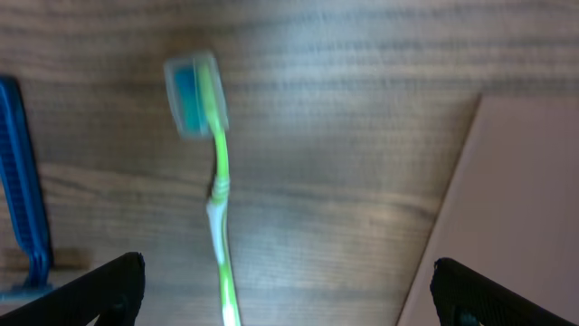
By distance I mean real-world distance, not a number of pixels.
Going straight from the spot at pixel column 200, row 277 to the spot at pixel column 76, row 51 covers 13.6 centimetres.
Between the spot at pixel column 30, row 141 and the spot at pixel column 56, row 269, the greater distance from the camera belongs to the spot at pixel column 56, row 269.
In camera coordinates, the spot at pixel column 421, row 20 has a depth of 15.0 centimetres.
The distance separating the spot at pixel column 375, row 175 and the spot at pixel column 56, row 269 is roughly 19.0 centimetres.
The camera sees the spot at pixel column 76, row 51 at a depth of 13.2 centimetres.
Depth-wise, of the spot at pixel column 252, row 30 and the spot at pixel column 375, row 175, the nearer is the spot at pixel column 252, row 30.
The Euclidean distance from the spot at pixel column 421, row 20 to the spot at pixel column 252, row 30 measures 8.6 centimetres.
